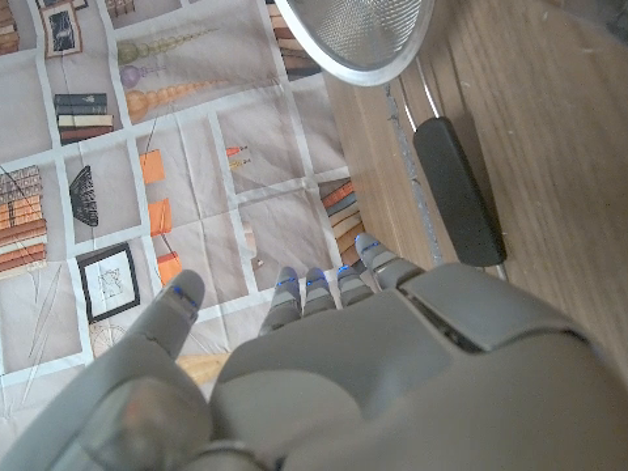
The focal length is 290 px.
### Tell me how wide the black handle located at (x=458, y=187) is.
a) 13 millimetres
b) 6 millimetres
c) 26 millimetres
c

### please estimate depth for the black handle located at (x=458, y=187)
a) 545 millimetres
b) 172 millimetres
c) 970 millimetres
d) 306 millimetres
b

